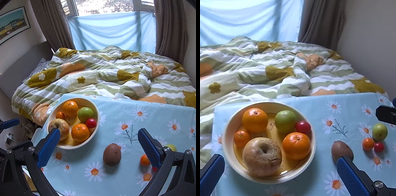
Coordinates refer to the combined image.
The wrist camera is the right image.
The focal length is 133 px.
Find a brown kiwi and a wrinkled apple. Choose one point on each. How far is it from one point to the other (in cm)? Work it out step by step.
Brown kiwi: at (341, 150), depth ≈ 26.5 cm
Wrinkled apple: at (261, 157), depth ≈ 20.5 cm
Offset in the image plane ≈ 16.5 cm
Depth offset = 26.5 − 20.5 = 6.0 cm
Distance = √(offset in the image plane² + depth offset²) = √(16.5² + 6.0²) = 17.6 cm
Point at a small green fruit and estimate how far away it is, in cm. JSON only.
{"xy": [379, 131], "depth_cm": 30.3}
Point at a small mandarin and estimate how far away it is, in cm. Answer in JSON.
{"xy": [368, 144], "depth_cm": 29.0}
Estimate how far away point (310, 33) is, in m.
1.216
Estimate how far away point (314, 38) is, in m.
1.267
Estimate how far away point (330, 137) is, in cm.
32.4
